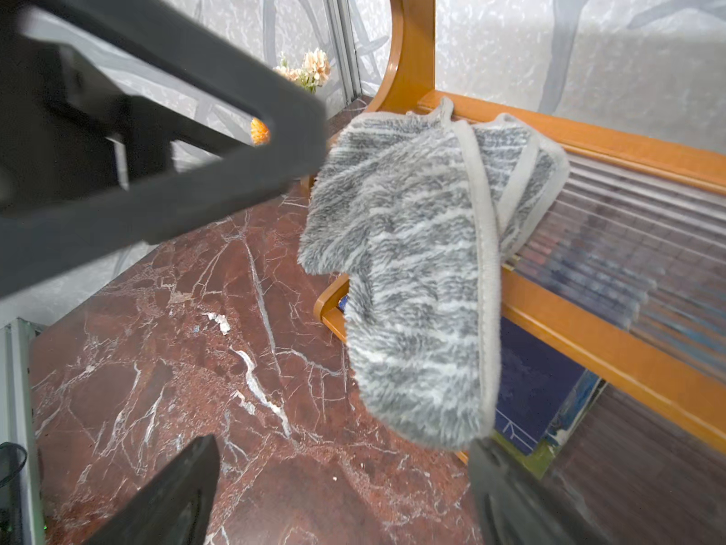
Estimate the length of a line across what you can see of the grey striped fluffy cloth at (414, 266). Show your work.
Real span ~ 14.2 cm
Opposite edges: (371, 413), (459, 120)
Span in pixels = sqrt((459 - 371)**2 + (413 - 120)**2) = 306 px
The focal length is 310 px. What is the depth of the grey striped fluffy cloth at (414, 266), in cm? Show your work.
Depth = focal length * real span / span in pixels = 310 * 14.2 / 306 = 14.4 cm
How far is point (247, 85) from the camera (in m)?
0.066
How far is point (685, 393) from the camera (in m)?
0.113
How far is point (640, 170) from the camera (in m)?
0.174
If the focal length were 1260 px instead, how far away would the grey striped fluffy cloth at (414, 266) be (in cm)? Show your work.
Depth = focal length * real span / span in pixels = 1260 * 14.2 / 306 = 58.5 cm
